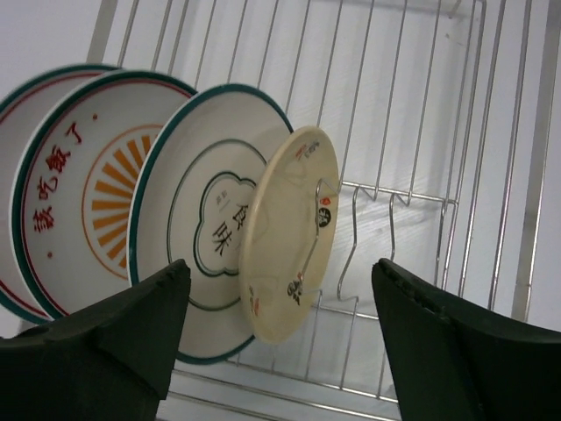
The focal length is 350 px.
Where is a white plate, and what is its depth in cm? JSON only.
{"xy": [81, 162], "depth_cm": 18.9}
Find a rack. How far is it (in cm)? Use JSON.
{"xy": [380, 72], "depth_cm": 32.2}
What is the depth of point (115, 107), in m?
0.196
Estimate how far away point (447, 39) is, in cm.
32.0
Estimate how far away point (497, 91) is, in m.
0.311
